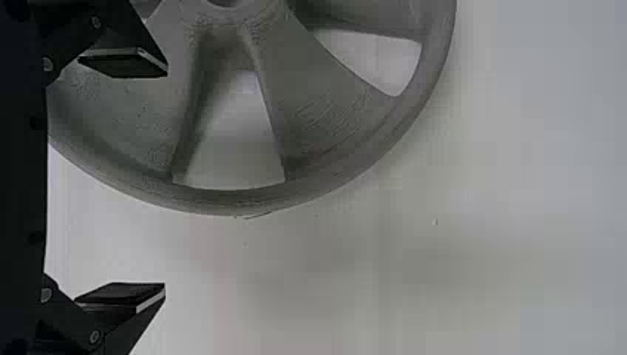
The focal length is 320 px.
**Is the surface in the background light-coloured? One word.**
Yes

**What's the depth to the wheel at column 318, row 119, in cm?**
22.0

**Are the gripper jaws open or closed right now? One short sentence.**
The gripper jaws are open.

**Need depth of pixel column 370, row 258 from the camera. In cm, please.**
23.8

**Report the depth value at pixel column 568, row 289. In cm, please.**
24.7

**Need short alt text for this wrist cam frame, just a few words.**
Grey spoked wheel beside black gripper

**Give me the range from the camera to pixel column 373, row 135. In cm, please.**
20.5

